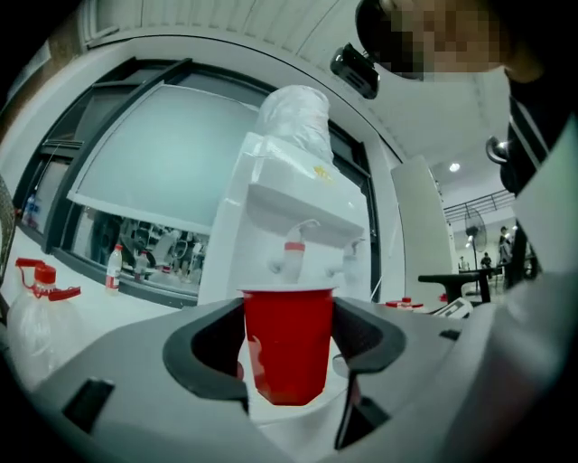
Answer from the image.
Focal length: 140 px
<question>What's the range from the camera to pixel (x=357, y=292)?</question>
<answer>24.3 centimeters</answer>
<question>how about pixel (x=332, y=309), is it farther than 5 centimeters from the camera
Reply YES or NO.</question>
<answer>YES</answer>
<question>How far does pixel (x=392, y=163) lie from the point of view of this shot?</question>
<answer>152.0 centimeters</answer>
